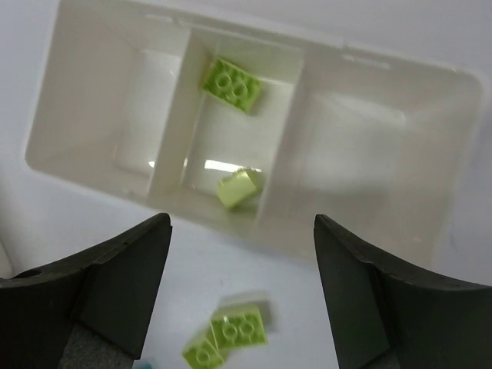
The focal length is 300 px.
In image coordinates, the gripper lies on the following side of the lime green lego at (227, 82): right.
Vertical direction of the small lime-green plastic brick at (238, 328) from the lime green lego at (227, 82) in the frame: down
